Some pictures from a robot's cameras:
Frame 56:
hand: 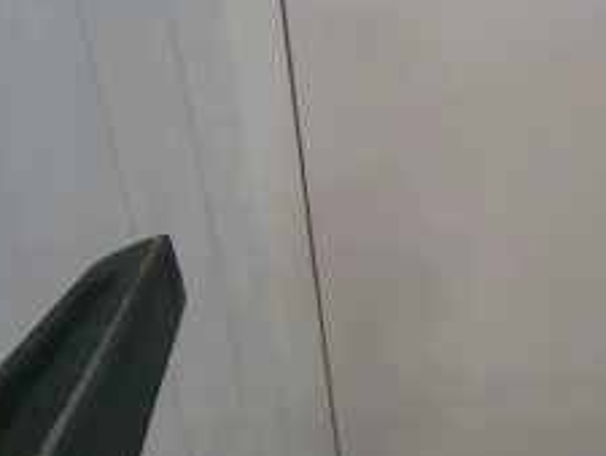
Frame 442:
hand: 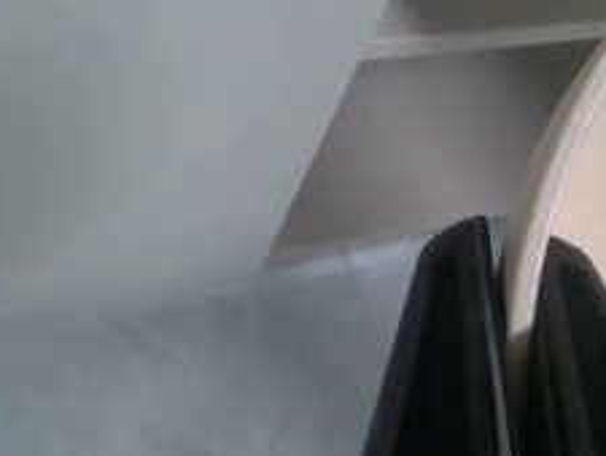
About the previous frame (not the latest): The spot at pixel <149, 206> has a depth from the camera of 48.4 cm.
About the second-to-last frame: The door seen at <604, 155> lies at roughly 61.8 cm from the camera.
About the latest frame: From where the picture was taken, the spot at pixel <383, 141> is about 77.5 cm away.
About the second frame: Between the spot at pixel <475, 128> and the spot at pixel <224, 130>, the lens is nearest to the spot at pixel <224, 130>.
